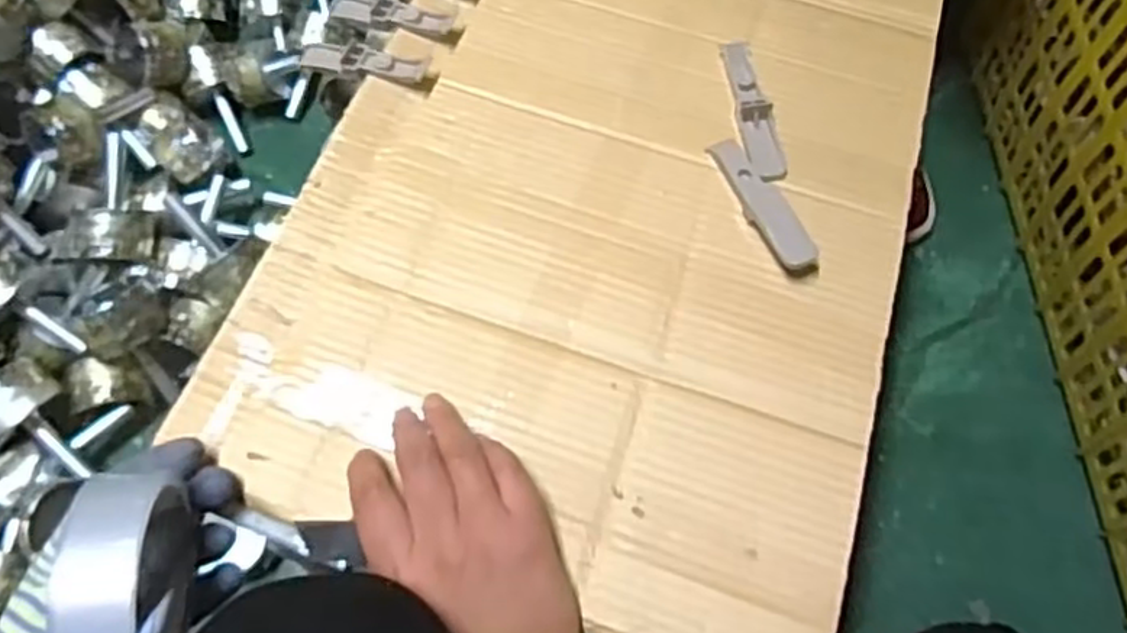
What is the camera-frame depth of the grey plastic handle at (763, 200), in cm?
52.5
